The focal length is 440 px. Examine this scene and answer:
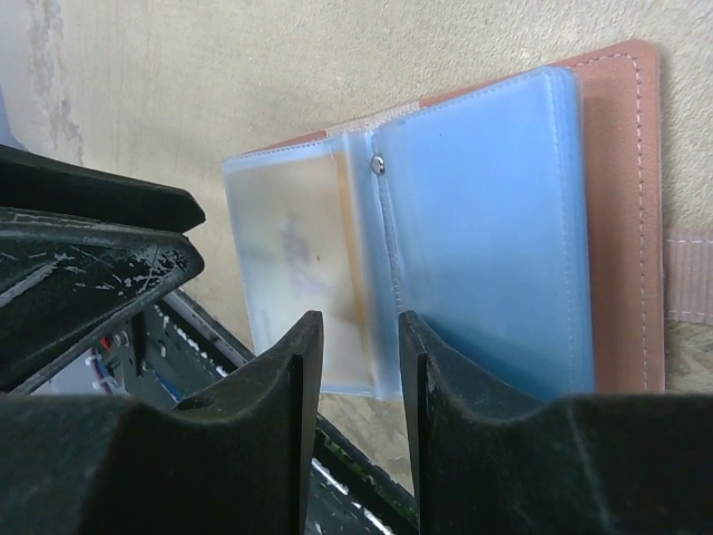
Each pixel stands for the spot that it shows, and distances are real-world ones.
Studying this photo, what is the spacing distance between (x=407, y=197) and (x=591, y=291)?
5.8 cm

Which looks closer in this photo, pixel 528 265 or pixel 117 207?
pixel 528 265

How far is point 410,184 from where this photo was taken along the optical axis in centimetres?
13.2

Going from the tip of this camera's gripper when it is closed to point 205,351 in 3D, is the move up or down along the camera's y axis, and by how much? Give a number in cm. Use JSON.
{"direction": "down", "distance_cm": 3.4}

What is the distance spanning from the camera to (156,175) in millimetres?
270

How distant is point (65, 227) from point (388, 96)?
10.0cm

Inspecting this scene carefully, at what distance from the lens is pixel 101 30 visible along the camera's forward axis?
0.896ft

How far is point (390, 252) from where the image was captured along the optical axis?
0.482 feet

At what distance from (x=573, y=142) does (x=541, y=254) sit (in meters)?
0.03

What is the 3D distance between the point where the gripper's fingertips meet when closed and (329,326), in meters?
0.02

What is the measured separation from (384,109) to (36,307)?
4.57 inches

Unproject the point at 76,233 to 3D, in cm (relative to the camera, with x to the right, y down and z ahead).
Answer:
(-7.4, -1.0, 11.2)

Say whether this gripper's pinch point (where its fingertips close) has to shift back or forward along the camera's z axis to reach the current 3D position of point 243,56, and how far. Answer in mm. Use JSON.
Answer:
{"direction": "forward", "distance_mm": 35}

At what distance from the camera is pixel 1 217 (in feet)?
0.34

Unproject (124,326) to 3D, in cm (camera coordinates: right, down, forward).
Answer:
(-19.3, 4.2, 35.0)

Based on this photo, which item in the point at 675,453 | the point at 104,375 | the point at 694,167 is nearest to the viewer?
the point at 675,453

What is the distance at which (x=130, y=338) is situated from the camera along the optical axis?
0.34 metres

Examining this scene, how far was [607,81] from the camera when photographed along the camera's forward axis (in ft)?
0.32

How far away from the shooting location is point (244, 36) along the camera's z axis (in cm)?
18.1

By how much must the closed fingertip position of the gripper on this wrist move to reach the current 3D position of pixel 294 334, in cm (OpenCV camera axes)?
(-1.7, 0.1, -3.1)

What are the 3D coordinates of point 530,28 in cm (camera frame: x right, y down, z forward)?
(4.1, -6.0, 10.7)

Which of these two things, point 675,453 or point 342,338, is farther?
point 342,338

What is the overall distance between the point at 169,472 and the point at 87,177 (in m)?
0.13

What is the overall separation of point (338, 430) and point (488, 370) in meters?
0.10

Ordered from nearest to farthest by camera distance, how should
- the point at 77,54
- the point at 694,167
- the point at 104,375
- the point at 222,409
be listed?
the point at 222,409, the point at 694,167, the point at 77,54, the point at 104,375

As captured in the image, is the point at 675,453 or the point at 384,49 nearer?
the point at 675,453

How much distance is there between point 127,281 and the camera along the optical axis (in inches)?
4.81
